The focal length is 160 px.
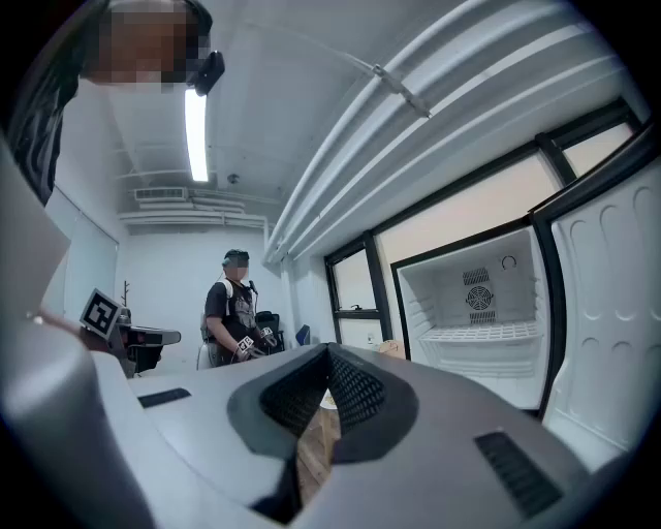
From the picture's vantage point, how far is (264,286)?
265.6 cm

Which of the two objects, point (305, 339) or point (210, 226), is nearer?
point (305, 339)

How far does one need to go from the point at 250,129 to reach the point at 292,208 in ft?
4.27

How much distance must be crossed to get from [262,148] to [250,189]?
89.6cm

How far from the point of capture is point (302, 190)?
1157 millimetres

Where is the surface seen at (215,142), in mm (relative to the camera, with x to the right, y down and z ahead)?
(-1472, -1618, 1416)

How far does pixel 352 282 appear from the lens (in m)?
1.93

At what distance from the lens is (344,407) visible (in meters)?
0.08

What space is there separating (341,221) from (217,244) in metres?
2.23

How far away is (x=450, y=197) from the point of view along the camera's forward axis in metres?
0.94

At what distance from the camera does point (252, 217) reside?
2.53m

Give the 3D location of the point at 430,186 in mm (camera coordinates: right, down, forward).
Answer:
(728, -583, 937)

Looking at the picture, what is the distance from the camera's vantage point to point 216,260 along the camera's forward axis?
7.619 ft

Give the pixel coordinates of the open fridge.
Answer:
[481,320]

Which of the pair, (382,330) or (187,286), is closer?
(382,330)

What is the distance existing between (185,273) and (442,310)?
3.15 metres

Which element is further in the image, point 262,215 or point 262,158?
point 262,215

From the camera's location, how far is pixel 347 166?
97.9 centimetres
